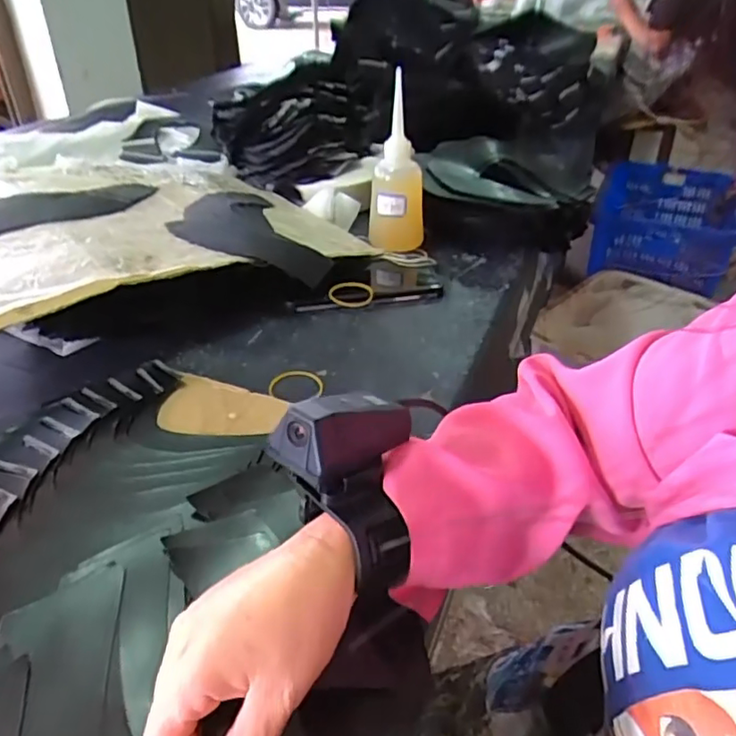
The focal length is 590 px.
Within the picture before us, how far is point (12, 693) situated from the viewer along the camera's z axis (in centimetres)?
27.3

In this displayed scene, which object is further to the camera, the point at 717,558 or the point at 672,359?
the point at 672,359

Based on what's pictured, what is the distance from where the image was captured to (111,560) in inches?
13.13

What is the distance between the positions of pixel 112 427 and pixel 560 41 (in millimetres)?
1068

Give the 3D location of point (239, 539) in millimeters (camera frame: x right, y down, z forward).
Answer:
(-75, 100, 347)

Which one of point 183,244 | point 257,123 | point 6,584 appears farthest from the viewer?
point 257,123

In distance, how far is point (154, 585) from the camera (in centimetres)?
32.2

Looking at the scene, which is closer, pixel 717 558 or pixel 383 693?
pixel 717 558

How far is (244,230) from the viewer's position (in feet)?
1.927

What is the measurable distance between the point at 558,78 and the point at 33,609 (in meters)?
1.137

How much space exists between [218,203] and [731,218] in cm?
188.6

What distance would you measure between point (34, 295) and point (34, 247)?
88 mm

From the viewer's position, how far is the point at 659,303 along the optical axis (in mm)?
1792

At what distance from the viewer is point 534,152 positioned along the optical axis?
109.1 centimetres

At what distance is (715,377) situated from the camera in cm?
25.8

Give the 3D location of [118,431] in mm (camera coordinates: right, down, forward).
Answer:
(-179, 46, 427)

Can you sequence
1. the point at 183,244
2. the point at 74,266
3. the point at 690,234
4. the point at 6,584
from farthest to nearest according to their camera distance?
1. the point at 690,234
2. the point at 183,244
3. the point at 74,266
4. the point at 6,584

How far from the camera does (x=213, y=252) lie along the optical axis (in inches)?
21.31

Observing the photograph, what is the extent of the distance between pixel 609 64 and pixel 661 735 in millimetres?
2245

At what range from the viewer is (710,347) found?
0.262 metres

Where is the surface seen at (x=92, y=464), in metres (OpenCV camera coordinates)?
(-0.186, 0.065, 0.401)

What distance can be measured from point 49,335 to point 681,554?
1.698 feet
